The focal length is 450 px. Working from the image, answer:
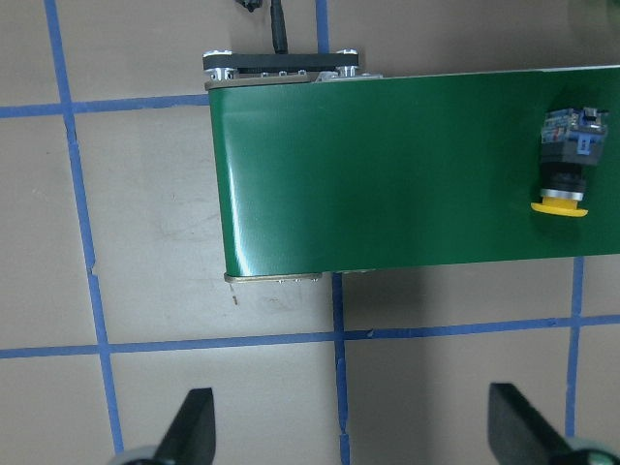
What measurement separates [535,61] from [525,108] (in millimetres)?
90

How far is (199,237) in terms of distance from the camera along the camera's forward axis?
0.435 metres

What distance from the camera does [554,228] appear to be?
36.3 centimetres

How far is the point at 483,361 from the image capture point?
1.515 ft

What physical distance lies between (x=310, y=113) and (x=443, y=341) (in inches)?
10.52

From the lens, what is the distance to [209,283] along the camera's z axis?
444 mm

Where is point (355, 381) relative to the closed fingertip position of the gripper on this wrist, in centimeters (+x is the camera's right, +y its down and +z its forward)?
(3.1, 9.5, 30.5)

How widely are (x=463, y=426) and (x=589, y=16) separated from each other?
41.5 centimetres

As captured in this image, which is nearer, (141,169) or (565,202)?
(565,202)

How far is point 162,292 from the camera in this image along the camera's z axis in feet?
1.461

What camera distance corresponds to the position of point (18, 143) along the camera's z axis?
16.40 inches

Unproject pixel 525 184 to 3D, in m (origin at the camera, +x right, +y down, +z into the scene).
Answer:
(0.170, -0.040, 0.358)

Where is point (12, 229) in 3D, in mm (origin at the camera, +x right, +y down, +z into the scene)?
(-290, -5, 432)

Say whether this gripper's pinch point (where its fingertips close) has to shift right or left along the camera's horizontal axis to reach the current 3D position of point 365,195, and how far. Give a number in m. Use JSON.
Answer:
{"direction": "right", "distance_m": 0.030}

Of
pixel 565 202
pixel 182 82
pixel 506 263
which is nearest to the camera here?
pixel 565 202

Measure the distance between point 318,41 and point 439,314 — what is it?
286 mm

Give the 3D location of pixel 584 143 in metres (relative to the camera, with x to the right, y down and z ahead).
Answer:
(0.203, -0.068, 0.334)

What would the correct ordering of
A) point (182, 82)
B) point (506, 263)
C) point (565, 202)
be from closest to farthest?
point (565, 202) < point (182, 82) < point (506, 263)

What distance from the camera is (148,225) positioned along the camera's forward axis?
43.2cm

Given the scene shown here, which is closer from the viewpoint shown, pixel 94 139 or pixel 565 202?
pixel 565 202

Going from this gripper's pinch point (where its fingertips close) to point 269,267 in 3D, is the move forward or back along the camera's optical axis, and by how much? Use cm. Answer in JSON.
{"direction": "forward", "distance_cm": 20.4}

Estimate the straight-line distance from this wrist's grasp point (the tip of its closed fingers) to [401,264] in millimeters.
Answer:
215

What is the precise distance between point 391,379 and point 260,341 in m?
0.142

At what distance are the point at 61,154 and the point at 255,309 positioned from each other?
0.768 ft

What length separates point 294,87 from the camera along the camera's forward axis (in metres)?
0.340

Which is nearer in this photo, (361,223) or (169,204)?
(361,223)

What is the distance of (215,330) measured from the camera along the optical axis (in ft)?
1.488
